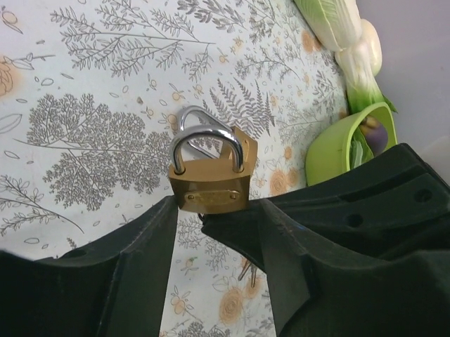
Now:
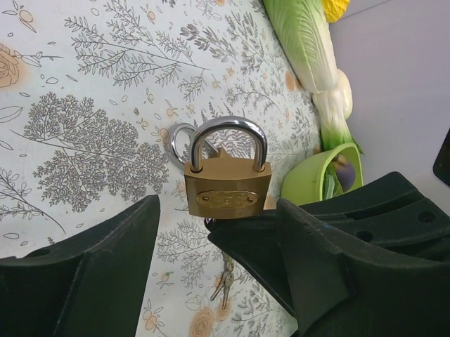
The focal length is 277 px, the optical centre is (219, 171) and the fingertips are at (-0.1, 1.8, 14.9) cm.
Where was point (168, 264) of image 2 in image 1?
[191, 250]
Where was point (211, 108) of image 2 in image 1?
[220, 85]
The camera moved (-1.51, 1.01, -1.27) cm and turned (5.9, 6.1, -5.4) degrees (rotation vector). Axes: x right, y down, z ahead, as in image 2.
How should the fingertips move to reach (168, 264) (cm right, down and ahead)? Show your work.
In image 1: (191, 250)
Lens distortion: small
Without the rotation = (191, 250) rotated by (-5.9, -6.1, 5.4) degrees = (150, 279)
Shift in x = 150 - 168 = -18 px
Pixels from centre = 150 - 219 = -69 px
Depth = (focal length * move right - pixels from centre * move ahead) / shift = (277 * (-1.51) - (-69) * (-1.27)) / (-18) = (-418.27 - 87.63) / (-18) = -505.9 / (-18) = 28.1 cm
Right of the camera = (x - centre x) * depth / focal length = (168 - 219) * 28.1 / 277 = -5.2 cm
Down from the camera = (y - centre y) * depth / focal length = (264 - 171) * 28.1 / 277 = 9.4 cm
From the fingertips = (right, down, depth) - fingertips = (-5.2, 9.4, 28.1) - (-0.1, 1.8, 14.9) = (-5.1, 7.6, 13.2) cm
Would the fingertips close on that exact spot? no
